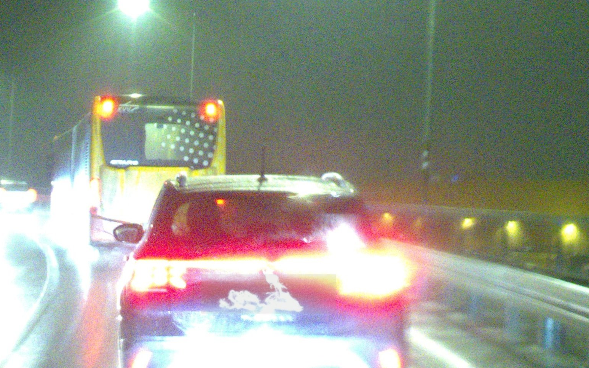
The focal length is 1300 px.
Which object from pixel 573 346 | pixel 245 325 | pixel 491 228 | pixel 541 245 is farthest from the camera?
pixel 491 228

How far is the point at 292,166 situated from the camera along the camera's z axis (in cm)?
687

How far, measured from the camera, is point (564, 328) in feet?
35.5

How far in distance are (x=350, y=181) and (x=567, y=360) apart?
4.47 meters

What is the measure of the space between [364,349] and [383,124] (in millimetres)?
1178

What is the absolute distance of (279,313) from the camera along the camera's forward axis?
6.83m

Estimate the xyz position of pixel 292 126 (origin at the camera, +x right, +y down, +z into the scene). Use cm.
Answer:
(-1, -29, 679)

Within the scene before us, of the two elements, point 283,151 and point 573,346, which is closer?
point 283,151

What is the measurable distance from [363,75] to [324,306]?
4.01 ft

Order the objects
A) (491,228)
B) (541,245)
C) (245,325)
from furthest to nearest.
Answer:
(491,228) > (541,245) > (245,325)

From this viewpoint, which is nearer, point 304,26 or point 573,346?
point 304,26

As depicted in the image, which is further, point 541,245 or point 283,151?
point 541,245

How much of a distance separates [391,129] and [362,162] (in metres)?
0.23

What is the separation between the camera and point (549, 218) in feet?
65.9

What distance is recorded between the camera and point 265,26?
693 centimetres

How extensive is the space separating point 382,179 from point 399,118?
339mm

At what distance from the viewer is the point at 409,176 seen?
6.80m

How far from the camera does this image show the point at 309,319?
6.84m

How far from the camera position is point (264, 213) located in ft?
23.0

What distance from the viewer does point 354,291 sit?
6.82m

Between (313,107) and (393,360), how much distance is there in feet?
4.56

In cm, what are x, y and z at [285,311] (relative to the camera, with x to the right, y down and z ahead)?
(-5, 66, 680)

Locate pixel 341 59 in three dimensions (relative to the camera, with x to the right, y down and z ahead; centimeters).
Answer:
(25, -66, 691)
